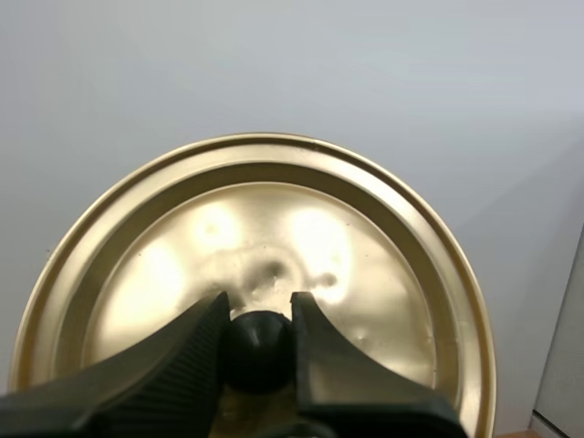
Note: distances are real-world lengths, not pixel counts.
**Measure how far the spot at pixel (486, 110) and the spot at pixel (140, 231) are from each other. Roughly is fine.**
54 cm.

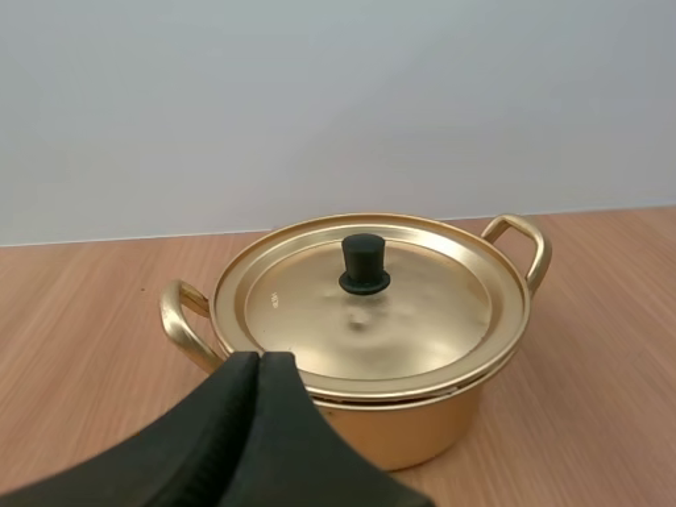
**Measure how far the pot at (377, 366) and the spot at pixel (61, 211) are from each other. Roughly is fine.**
38 cm.

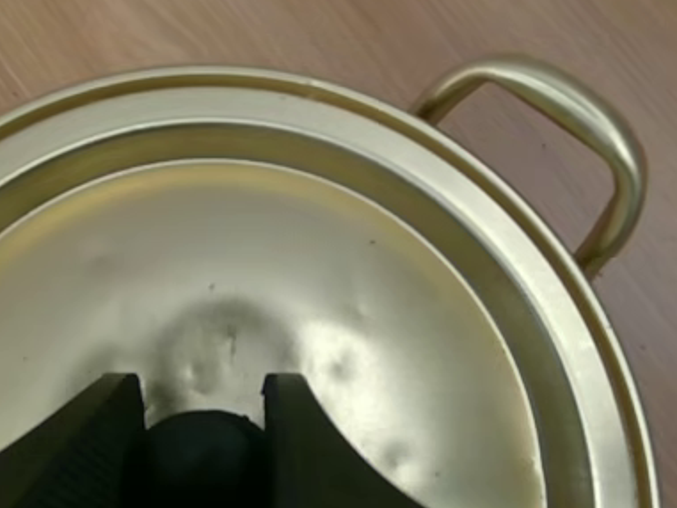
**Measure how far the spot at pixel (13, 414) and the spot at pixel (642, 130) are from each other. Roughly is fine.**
22 cm.

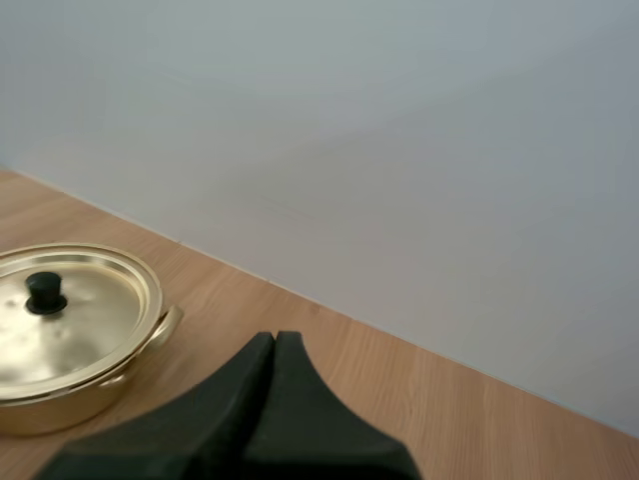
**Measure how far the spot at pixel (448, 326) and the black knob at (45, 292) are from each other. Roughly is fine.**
39 cm.

